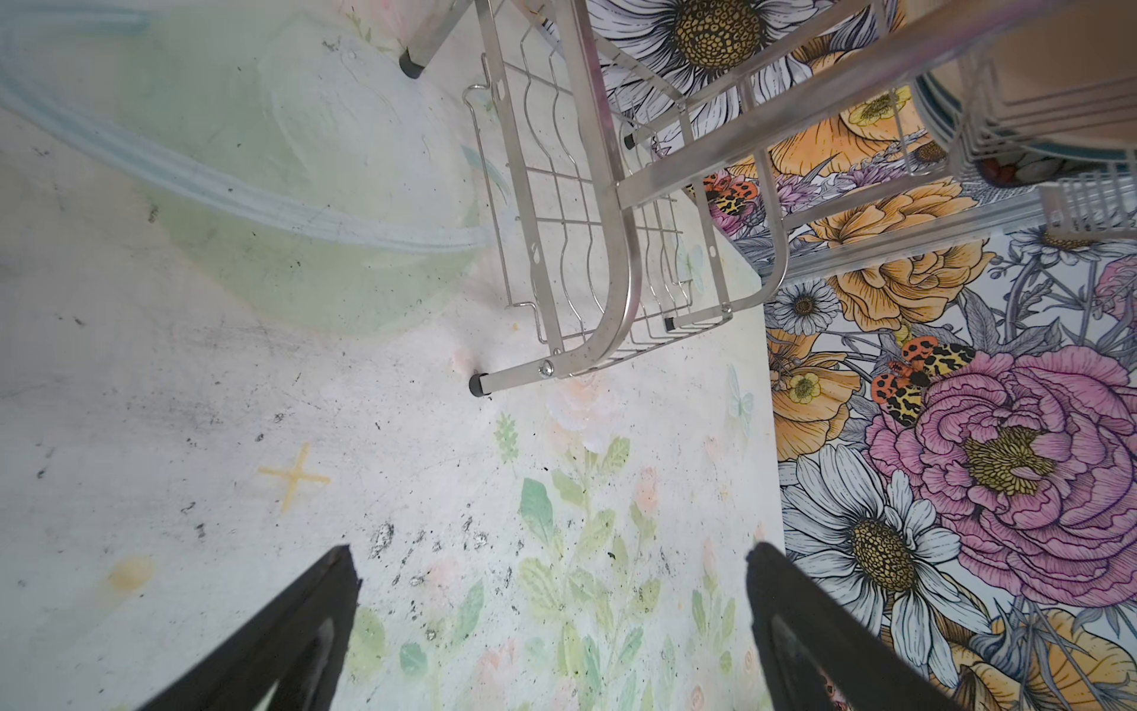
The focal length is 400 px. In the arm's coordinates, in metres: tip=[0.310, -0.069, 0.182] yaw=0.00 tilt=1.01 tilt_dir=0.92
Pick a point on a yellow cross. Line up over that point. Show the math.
Yellow cross: at (294, 475)
Spot straight below the gripper: (323, 514)
Gap right in the image ≈ -0.017 m
Gap up in the image ≈ 0.019 m
Image right, in the arm's axes = (cos(yaw), sin(yaw)) = (cos(0.00), sin(0.00)) = (1.000, 0.000)
Image up, in the arm's axes = (-sin(yaw), cos(yaw)) = (0.000, 1.000)
Move = gap right × image right + gap up × image up = -0.017 × (1.000, 0.000) + 0.019 × (0.000, 1.000) = (-0.017, 0.019) m
New position = tip + move = (0.310, -0.069) + (-0.017, 0.019) = (0.293, -0.050) m
Length of the move = √((-0.017)² + 0.019²) = 0.025 m
Already lined up (within 0.02 m)? 0.025 ≥ 0.02, so no
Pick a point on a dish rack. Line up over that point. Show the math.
Dish rack: at (613, 307)
Spot straight below the gripper: (323, 514)
Gap right in the image ≈ 0.078 m
Gap up in the image ≈ 0.093 m
Image right, in the arm's axes = (cos(yaw), sin(yaw)) = (cos(0.00), sin(0.00)) = (1.000, 0.000)
Image up, in the arm's axes = (-sin(yaw), cos(yaw)) = (0.000, 1.000)
Move = gap right × image right + gap up × image up = 0.078 × (1.000, 0.000) + 0.093 × (0.000, 1.000) = (0.078, 0.093) m
New position = tip + move = (0.310, -0.069) + (0.078, 0.093) = (0.388, 0.024) m
Length of the move = √(0.078² + 0.093²) = 0.121 m
Already lined up (within 0.02 m)? 0.121 ≥ 0.02, so no
